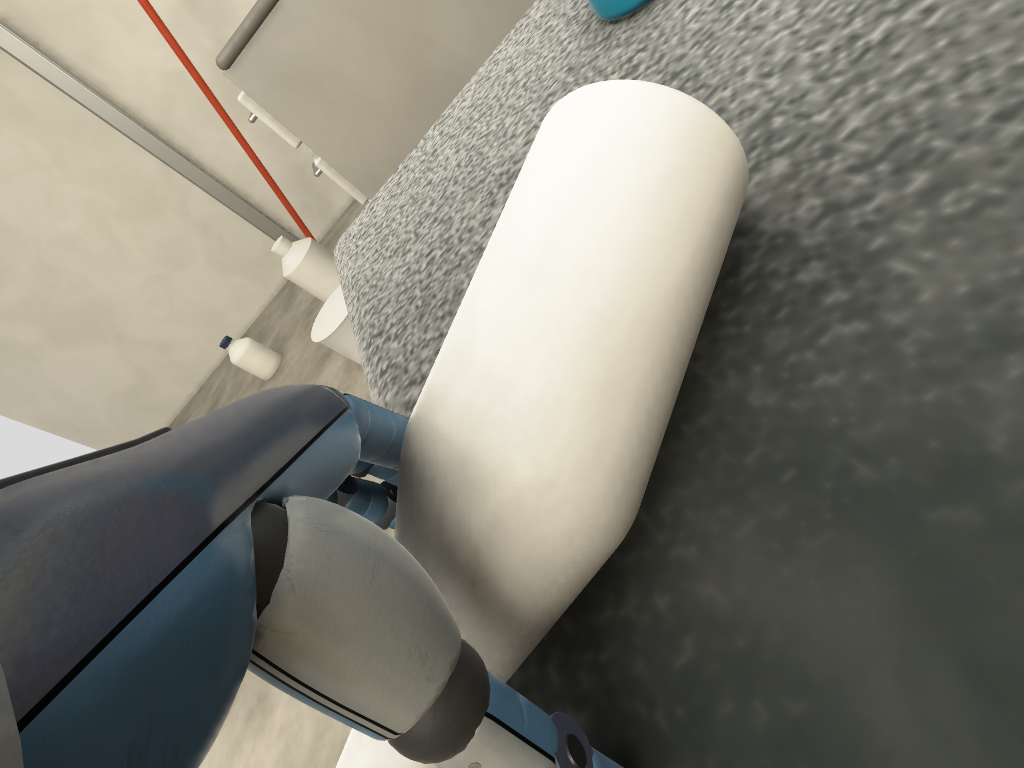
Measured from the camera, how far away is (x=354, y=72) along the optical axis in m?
1.566

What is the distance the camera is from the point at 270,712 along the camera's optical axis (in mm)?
1571

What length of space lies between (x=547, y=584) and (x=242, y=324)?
4.584m

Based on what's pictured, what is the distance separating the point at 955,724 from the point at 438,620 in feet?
0.283

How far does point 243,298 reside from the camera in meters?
4.046

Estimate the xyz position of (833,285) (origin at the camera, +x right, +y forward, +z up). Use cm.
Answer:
(8.4, 13.8, 2.6)

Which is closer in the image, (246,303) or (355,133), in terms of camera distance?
(355,133)

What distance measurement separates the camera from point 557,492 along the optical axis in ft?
0.369

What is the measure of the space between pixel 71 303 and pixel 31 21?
5.510 ft

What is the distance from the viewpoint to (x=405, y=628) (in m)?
0.077

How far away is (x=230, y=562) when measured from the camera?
0.064 m

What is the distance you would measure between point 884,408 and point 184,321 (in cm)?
466.2

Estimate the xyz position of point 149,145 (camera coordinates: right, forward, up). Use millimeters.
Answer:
(-2250, 3263, 1480)

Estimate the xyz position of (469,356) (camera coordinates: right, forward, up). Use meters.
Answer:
(-0.010, 0.125, 0.007)

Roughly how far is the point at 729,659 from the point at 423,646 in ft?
0.232

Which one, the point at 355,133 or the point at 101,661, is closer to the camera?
the point at 101,661

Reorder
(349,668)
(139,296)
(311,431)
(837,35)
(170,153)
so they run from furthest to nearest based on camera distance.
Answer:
(139,296)
(170,153)
(837,35)
(311,431)
(349,668)

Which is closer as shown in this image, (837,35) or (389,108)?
(837,35)

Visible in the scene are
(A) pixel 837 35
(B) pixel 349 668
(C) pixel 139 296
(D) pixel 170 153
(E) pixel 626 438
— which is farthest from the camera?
(C) pixel 139 296

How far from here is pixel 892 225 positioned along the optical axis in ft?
0.444

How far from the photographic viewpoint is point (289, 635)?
0.229ft

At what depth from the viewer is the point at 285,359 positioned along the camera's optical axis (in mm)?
3153

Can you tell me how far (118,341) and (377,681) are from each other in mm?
4801
